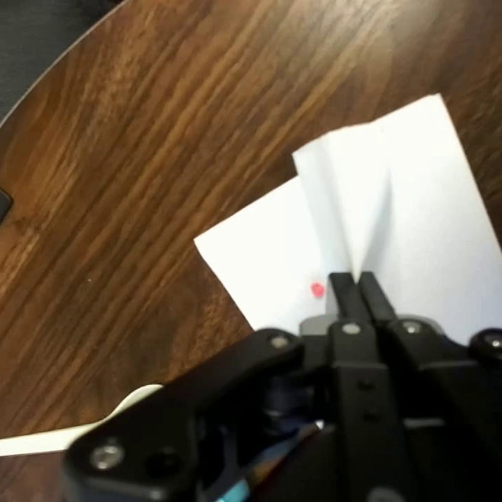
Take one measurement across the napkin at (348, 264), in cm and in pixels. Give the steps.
True size ~ 11.2 cm
Endpoints: (238, 307), (486, 213)
Size in pixels = sqrt((486 - 238)**2 + (307 - 213)**2) = 265 px
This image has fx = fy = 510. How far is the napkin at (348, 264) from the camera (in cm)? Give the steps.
Distance from the camera = focal length * true size / size in pixels = 510 * 11.2 / 265 = 21.6 cm
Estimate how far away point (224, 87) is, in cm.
20.5
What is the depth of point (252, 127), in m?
0.208
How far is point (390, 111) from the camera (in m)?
0.194
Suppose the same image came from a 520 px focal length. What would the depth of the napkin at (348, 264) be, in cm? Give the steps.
Distance from the camera = focal length * true size / size in pixels = 520 * 11.2 / 265 = 22.0 cm
